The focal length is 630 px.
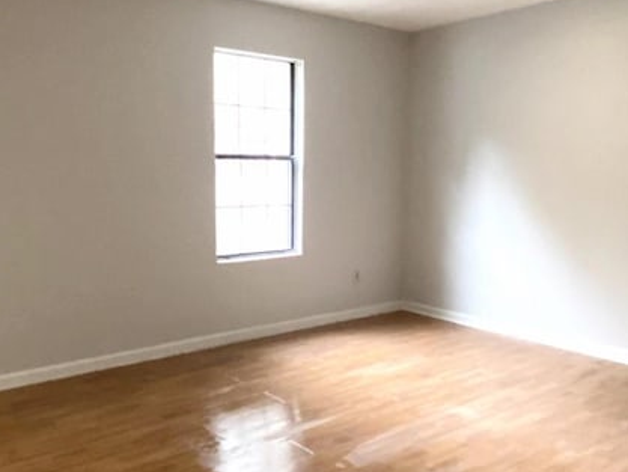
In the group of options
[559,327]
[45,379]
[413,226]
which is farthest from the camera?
[413,226]

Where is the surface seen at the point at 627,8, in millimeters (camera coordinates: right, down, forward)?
(2031, -1474, 4169)

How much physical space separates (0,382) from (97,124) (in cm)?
163

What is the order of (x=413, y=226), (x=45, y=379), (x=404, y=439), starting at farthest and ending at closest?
1. (x=413, y=226)
2. (x=45, y=379)
3. (x=404, y=439)

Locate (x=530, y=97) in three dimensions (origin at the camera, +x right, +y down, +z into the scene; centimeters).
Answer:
(161, -103, 474)

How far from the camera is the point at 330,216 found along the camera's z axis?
5243 millimetres

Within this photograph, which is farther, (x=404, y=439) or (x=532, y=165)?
(x=532, y=165)

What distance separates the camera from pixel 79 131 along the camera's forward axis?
3.80 metres

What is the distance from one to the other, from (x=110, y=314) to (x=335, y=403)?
5.23ft

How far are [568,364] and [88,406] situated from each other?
306cm

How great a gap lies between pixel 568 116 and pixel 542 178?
47 cm

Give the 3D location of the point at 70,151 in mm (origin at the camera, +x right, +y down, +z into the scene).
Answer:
(-1472, -508, 3777)

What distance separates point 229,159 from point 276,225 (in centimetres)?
70

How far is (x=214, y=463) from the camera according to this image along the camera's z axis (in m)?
2.75

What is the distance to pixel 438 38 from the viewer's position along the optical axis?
5.39 meters

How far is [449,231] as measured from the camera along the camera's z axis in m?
5.46

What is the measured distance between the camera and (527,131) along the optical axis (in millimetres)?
4782

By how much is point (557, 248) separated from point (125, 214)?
10.1 feet

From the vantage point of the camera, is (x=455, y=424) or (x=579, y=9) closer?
(x=455, y=424)

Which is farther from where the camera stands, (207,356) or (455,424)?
(207,356)

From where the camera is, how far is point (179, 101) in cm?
423

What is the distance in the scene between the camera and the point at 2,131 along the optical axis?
353cm

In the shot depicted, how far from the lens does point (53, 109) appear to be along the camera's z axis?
3.69 metres
